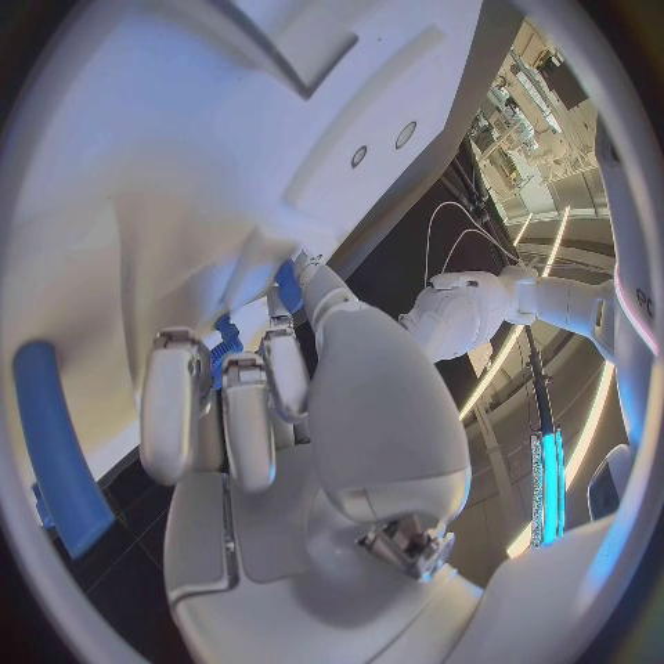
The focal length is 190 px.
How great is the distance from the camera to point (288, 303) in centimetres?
13.0

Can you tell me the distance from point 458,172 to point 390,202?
1.799ft

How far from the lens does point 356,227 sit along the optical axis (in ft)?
0.777

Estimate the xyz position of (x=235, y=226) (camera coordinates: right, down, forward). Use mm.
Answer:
(-40, -38, 73)

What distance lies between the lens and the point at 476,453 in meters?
1.901

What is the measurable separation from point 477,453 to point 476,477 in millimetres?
285

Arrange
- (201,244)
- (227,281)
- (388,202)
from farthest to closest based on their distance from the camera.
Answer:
1. (388,202)
2. (227,281)
3. (201,244)

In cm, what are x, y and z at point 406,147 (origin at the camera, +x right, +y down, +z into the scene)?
(6.5, -11.9, 11.4)

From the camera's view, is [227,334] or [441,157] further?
[441,157]

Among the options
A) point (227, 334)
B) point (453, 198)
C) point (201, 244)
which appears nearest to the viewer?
point (201, 244)

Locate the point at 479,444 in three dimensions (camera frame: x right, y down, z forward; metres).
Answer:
(2.171, 1.286, 1.918)

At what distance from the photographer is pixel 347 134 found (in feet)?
0.222

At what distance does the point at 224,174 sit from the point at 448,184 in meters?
0.722

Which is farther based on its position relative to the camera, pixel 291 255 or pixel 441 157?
pixel 441 157

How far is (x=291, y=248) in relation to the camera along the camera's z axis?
12.5 cm

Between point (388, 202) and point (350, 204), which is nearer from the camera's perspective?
point (350, 204)

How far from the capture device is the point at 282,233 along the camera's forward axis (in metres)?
0.105

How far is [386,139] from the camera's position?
0.294 ft

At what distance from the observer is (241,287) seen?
10.7cm

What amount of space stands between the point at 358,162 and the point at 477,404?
311.6cm

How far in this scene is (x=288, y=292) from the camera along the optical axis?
12.9 centimetres

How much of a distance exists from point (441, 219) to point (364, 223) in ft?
2.046

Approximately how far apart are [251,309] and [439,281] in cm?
24.2
